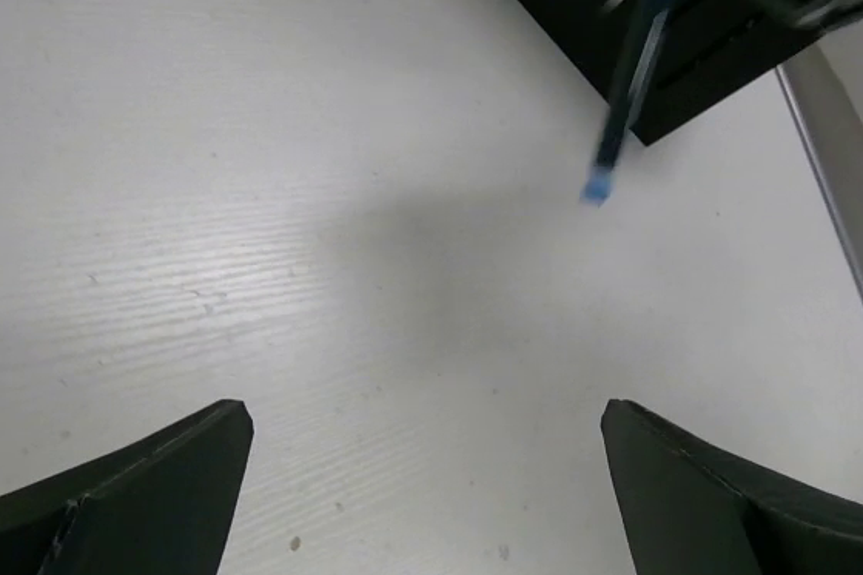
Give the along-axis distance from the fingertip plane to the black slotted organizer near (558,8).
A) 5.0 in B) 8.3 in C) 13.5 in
C)

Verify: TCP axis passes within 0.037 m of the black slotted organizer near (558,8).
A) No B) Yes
A)

